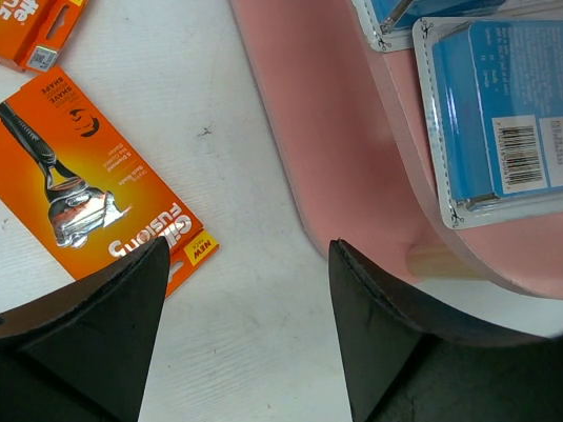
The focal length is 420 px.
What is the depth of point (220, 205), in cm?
36.7
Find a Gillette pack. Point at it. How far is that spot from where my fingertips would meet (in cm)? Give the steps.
Where the fingertips would meet: pixel (250, 246), depth ≈ 14.9 cm
Gillette pack: pixel (513, 99), depth ≈ 18.6 cm
Forward = object depth - fingertip depth = 18.6 - 14.9 = 3.7 cm
Right of the fingertips ≈ 11.8 cm
Down from the fingertips ≈ -6.2 cm
Straight-line distance = √(forward² + right² + down²) = √(3.7² + 11.8² + (-6.2)²) = 13.8 cm
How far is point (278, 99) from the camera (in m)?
0.368
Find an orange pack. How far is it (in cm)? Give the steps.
Pixel: (96, 203)
Edge pixels: (37, 237), (133, 149)
Apparent size = √((133 - 37)² + (237 - 149)²) = 130 px
Real size ≈ 9.7 cm
Depth = focal length × real size / apparent size = 420 × 9.7 / 130 = 31.3 cm
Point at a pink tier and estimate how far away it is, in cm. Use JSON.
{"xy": [354, 146], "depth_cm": 37.9}
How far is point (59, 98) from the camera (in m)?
0.326
